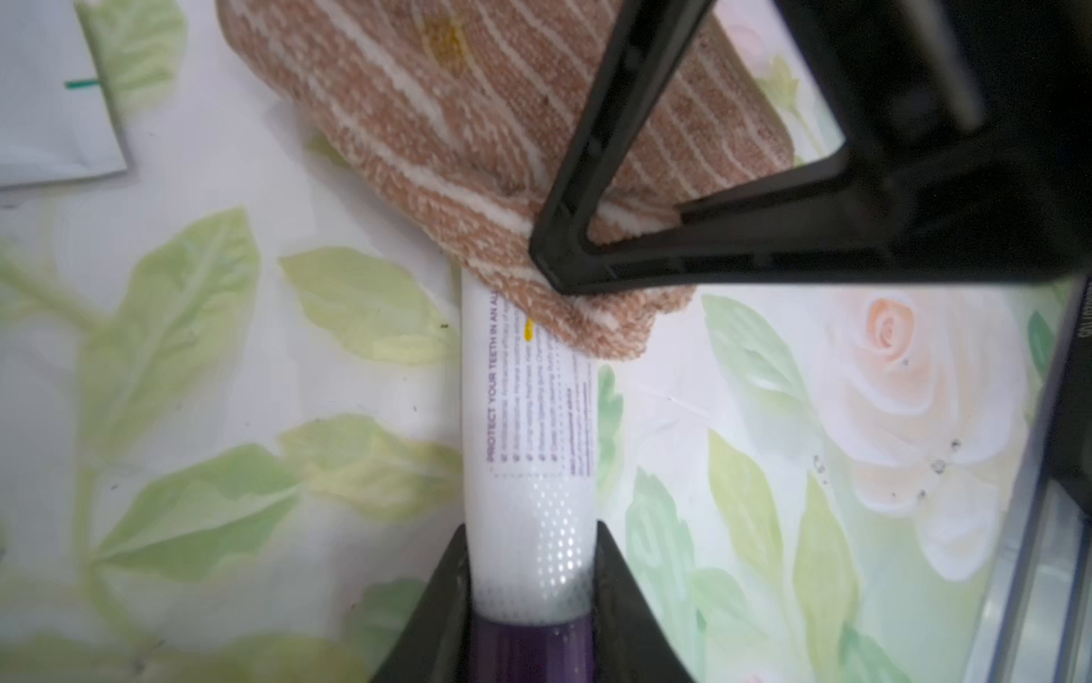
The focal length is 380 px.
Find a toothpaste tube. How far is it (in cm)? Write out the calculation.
Location: (526, 426)
Edges: (464, 477), (594, 476)
Apparent size = √((594 − 464)² + (477 − 476)²) = 130 px
True size ≈ 2.9 cm
Depth = focal length × true size / apparent size = 380 × 2.9 / 130 = 8.5 cm
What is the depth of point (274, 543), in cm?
8.5
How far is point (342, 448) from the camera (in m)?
0.093
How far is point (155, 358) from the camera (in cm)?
8.7
